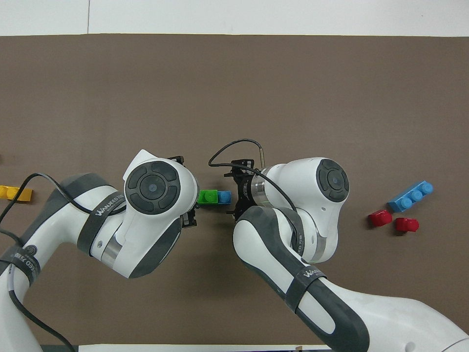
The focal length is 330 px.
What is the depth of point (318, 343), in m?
0.812
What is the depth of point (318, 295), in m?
0.409
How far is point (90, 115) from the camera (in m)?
0.876
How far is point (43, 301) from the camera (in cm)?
81.5
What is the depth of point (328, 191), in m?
0.506
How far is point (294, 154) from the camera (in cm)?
86.4
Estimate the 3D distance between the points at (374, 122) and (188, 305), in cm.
66.3
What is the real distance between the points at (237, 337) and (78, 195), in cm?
56.2
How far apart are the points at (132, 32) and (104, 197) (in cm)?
60.7
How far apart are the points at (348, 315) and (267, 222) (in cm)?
16.1
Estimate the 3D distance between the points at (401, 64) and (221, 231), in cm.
64.9
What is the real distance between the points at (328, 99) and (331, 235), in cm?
46.7
